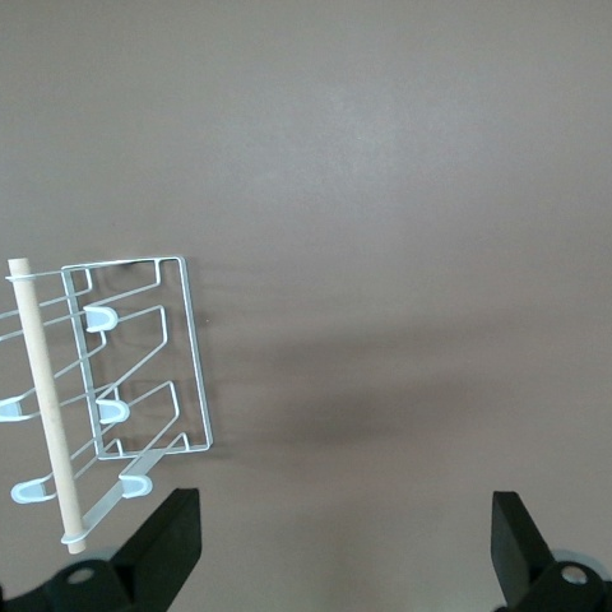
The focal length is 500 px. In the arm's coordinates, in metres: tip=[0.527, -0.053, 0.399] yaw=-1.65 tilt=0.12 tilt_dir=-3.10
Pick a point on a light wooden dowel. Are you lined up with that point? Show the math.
Light wooden dowel: pixel (21, 267)
Where the gripper would land: (365, 294)
Offset right in the image ≈ -0.259 m
Offset up in the image ≈ 0.055 m
Image right, in the arm's axes = (cos(yaw), sin(yaw)) = (cos(-1.65), sin(-1.65)) = (-0.079, -0.997)
Image up, in the arm's axes = (-sin(yaw), cos(yaw)) = (0.997, -0.079)
Move = offset right * image right + offset up * image up = -0.259 * (-0.079, -0.997) + 0.055 * (0.997, -0.079) = (0.075, 0.254) m
Goal = tip + move = (0.527, -0.053) + (0.075, 0.254) = (0.602, 0.201) m
Distance to move = sqrt(0.075^2 + 0.254^2) = 0.265 m
Lined up (within 0.02 m)? 0.265 >= 0.02, so no
